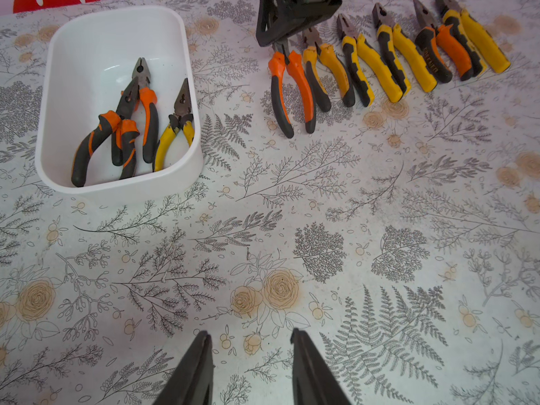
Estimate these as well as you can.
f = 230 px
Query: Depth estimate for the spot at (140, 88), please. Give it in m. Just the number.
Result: 0.301
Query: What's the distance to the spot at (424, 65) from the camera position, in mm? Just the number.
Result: 335
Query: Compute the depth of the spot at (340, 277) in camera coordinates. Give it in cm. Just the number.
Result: 23.9
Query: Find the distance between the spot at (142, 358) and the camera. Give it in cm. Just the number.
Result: 20.4
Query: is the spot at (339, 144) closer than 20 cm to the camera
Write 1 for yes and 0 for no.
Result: 0
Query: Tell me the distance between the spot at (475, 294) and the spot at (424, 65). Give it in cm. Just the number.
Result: 28.4
